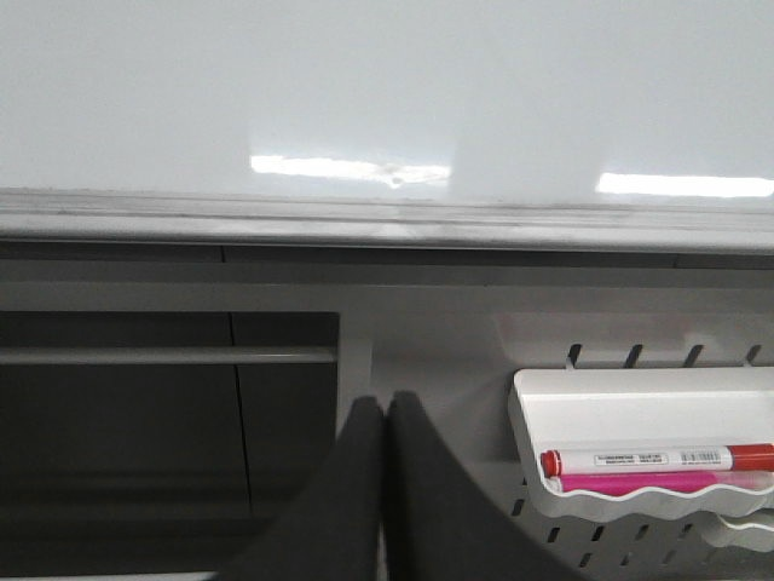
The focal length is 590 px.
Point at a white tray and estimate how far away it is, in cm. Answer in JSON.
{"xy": [721, 406], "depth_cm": 36.8}
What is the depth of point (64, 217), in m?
0.245
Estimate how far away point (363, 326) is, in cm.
33.2
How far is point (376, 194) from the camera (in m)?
0.261
